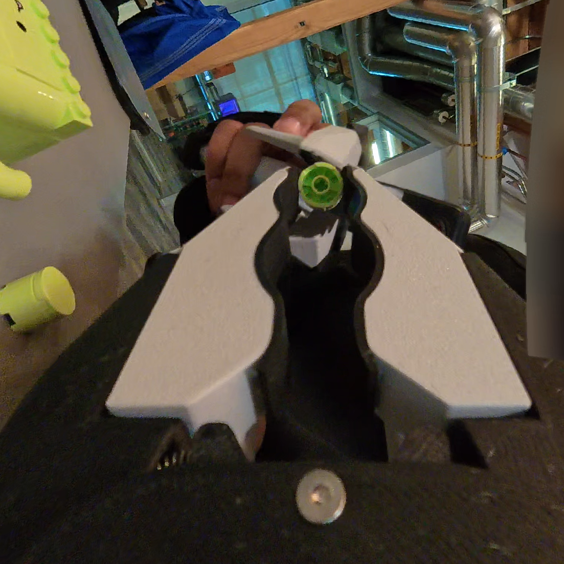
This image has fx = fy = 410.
The 3D distance between the surface at (0, 149) and the surface at (359, 54) comes to 446.3 centimetres.
Looking at the surface at (69, 134) and the surface at (259, 133), what sits nearer the lens is the surface at (69, 134).
The z-distance from the camera to the surface at (359, 54) is 382.4 centimetres.
